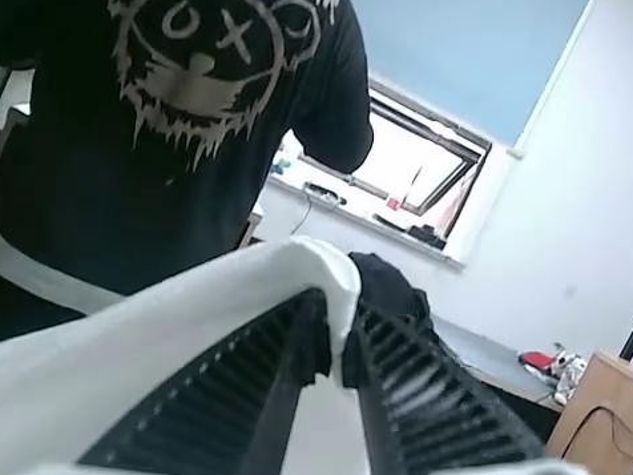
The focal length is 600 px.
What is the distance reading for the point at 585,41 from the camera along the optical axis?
233.0cm

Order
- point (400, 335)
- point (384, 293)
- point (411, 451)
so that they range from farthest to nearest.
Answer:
point (384, 293), point (400, 335), point (411, 451)

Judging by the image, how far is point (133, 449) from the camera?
0.088 metres

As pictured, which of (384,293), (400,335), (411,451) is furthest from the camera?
(384,293)

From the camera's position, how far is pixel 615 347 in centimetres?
255.1

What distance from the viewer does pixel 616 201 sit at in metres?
2.449

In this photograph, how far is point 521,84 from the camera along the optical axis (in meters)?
2.335

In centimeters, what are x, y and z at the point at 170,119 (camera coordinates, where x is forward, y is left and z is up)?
(76.0, 18.0, 14.7)

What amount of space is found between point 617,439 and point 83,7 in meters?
1.726

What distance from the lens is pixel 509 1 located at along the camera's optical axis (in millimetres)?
2276

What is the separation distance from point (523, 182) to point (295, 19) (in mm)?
1892

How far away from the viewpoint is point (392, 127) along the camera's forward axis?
237.4 cm

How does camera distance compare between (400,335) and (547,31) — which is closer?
(400,335)

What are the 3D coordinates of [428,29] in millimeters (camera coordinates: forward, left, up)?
(2278, -435, 805)

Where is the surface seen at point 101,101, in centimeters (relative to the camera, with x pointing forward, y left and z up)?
(76.1, 26.3, 16.7)

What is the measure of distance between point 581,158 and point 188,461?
102.48 inches

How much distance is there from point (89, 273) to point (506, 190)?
1941 millimetres

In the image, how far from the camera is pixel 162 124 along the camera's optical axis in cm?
76.2

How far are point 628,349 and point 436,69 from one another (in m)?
1.252

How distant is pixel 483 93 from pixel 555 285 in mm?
869

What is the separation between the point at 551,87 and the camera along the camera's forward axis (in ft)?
7.716

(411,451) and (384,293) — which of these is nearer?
(411,451)

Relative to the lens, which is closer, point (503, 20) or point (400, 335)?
point (400, 335)
